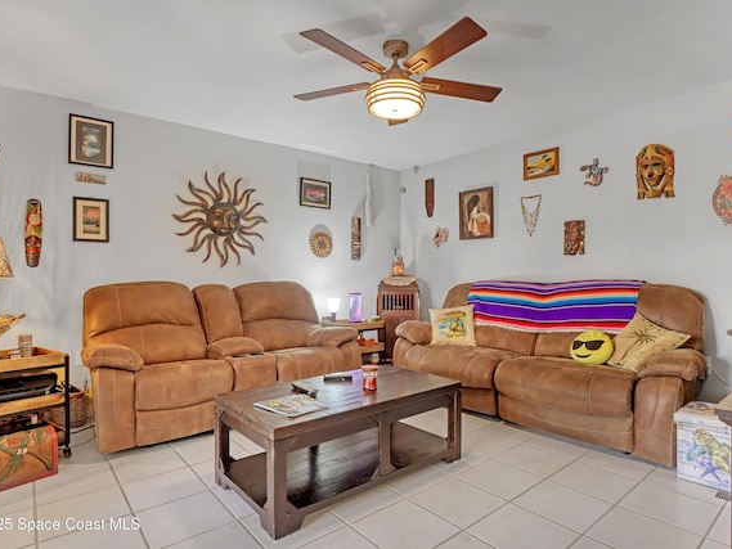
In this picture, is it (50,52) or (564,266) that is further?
(564,266)

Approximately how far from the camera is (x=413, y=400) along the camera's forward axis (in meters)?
2.38

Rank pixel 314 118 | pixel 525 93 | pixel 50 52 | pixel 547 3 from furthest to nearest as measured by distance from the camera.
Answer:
1. pixel 314 118
2. pixel 525 93
3. pixel 50 52
4. pixel 547 3

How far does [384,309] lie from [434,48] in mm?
3277

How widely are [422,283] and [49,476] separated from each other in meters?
3.93

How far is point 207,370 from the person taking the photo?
305 centimetres

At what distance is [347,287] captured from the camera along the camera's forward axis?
515cm

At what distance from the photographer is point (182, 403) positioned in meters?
2.93

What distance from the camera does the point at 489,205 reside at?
4597 mm

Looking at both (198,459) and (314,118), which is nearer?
(198,459)

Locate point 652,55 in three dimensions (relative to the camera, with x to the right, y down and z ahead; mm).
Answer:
(1748, -1331, 2624)

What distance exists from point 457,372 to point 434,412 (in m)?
0.40

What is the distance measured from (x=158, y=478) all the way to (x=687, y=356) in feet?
10.2

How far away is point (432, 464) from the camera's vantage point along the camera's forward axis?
2.57m

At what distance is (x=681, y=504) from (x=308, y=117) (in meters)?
3.58

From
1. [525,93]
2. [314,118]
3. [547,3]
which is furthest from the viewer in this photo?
[314,118]

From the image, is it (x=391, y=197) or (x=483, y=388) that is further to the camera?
(x=391, y=197)

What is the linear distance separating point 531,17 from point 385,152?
264 centimetres

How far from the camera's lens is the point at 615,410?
2.59 metres

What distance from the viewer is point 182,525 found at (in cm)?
199

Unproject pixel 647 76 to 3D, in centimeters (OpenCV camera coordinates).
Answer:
(190, -134, 291)

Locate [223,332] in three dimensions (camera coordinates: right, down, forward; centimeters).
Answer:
(-118, 48, 367)

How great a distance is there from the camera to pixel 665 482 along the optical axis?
2330 mm
